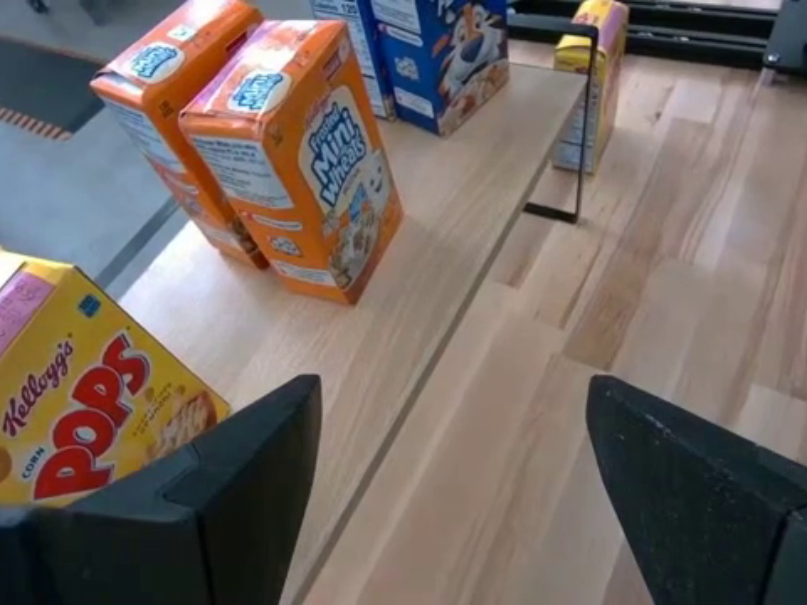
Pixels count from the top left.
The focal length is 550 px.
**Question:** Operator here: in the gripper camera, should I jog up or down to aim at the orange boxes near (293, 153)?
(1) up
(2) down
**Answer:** (1)

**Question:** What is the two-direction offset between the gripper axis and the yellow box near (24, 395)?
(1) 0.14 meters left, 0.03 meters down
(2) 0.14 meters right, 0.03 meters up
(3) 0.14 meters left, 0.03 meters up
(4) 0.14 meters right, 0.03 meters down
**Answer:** (1)

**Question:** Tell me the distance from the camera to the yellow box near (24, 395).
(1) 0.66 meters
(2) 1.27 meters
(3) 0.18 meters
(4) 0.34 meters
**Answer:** (3)

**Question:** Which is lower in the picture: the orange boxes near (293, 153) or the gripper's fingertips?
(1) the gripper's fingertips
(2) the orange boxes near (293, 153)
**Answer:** (1)

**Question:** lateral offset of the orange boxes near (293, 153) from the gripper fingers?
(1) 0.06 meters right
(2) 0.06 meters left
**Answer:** (2)

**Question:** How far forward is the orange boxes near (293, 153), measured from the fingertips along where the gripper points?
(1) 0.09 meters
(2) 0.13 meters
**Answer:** (2)

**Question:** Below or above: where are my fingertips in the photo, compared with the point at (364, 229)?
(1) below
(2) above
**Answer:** (1)

